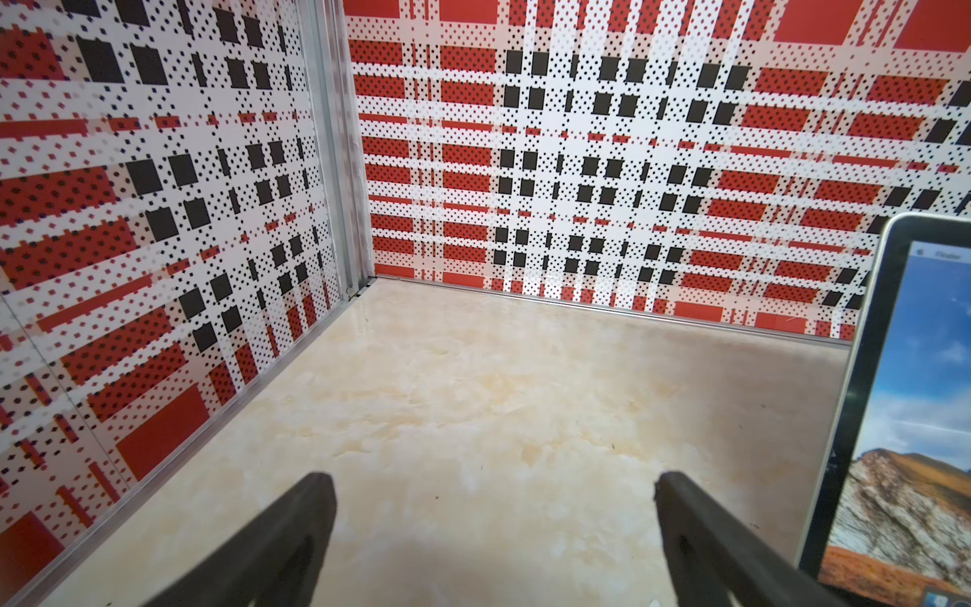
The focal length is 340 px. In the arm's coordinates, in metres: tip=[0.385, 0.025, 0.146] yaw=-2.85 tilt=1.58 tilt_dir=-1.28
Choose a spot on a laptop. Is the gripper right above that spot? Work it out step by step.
Laptop: at (888, 527)
Going straight down, the gripper lands: below the image
Gap right in the image ≈ 0.216 m
Gap up in the image ≈ 0.047 m
Image right, in the arm's axes = (cos(yaw), sin(yaw)) = (cos(-2.85), sin(-2.85)) = (-0.958, -0.287)
Image up, in the arm's axes = (-sin(yaw), cos(yaw)) = (0.287, -0.958)
Move = gap right · image right + gap up · image up = 0.216 · (-0.958, -0.287) + 0.047 · (0.287, -0.958) = (-0.193, -0.107) m
Goal = tip + move = (0.385, 0.025) + (-0.193, -0.107) = (0.192, -0.082) m
Distance to move = √((-0.193)² + (-0.107)²) = 0.221 m
Lined up (within 0.02 m)? 0.221 ≥ 0.02, so no
